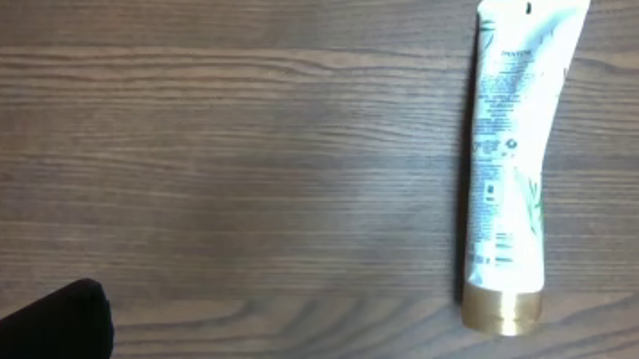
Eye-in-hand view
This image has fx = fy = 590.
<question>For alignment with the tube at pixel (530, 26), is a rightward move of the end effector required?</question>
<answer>Yes.</answer>
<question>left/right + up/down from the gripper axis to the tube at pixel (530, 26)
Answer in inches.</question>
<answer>3.1 right and 1.8 down</answer>
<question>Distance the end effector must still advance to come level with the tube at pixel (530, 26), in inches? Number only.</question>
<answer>11.3</answer>
